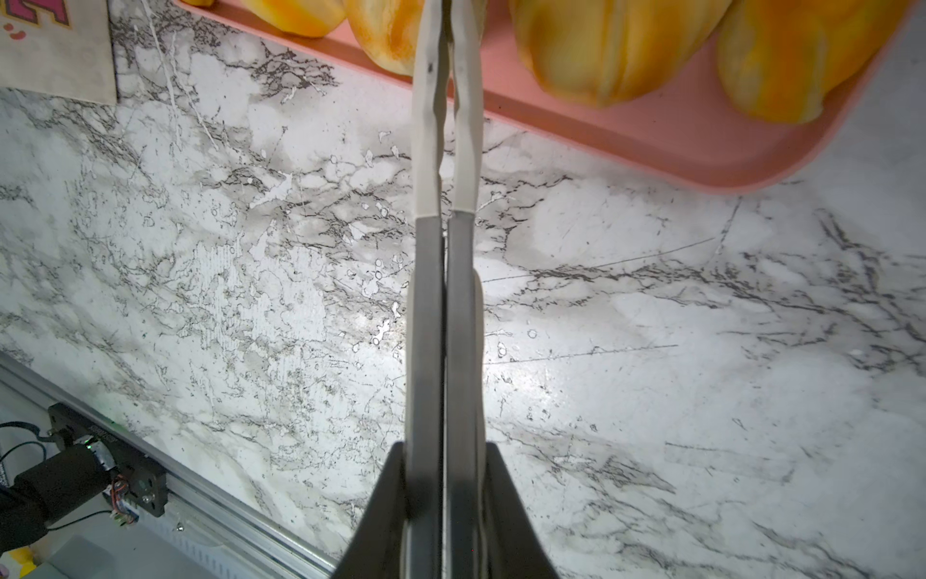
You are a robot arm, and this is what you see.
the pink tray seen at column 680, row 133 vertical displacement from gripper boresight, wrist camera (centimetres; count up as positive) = 8
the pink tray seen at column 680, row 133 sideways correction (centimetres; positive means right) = 11
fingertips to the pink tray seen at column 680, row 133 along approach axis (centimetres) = 10
